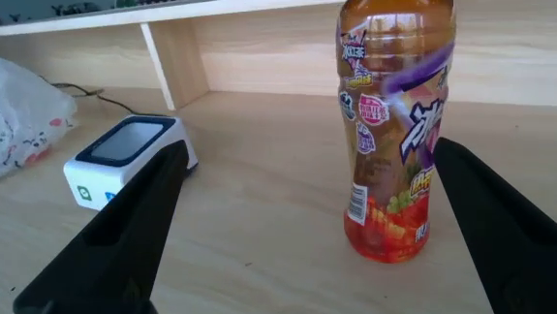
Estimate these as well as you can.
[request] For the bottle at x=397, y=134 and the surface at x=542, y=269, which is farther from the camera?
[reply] The bottle at x=397, y=134.
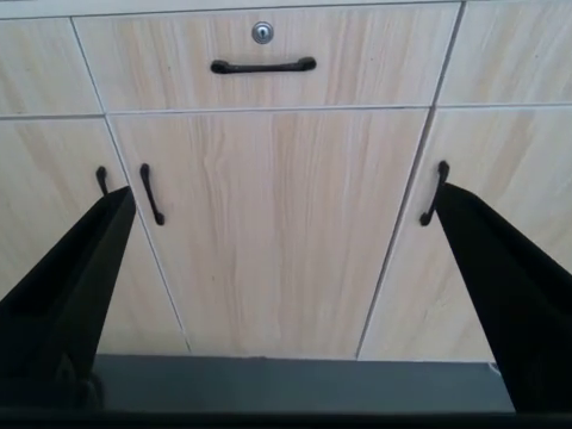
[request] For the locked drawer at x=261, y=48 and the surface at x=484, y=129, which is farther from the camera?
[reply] The surface at x=484, y=129.
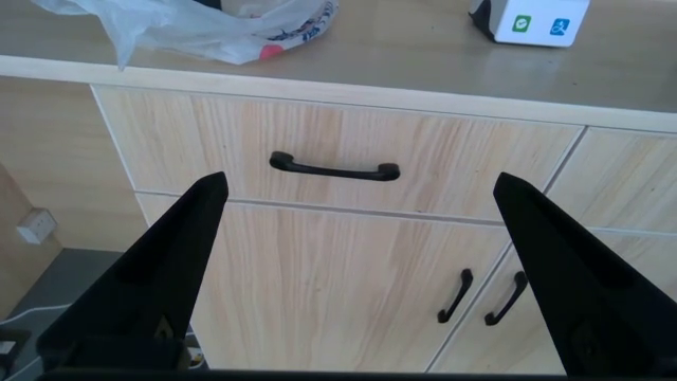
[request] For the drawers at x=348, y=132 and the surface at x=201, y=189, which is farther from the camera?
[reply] The drawers at x=348, y=132.
